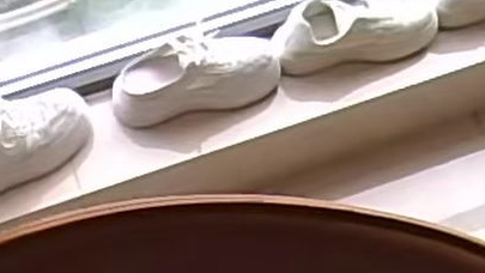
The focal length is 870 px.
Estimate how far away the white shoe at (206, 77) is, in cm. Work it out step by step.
Edges: (111, 93), (279, 59)
True size parallel to the image plane ≈ 27.3 cm
Size in the image = √((279 - 111)² + (93 - 59)²) = 171 px
Depth = focal length · true size / size in the image = 870 · 27.3 / 171 = 138.9 cm
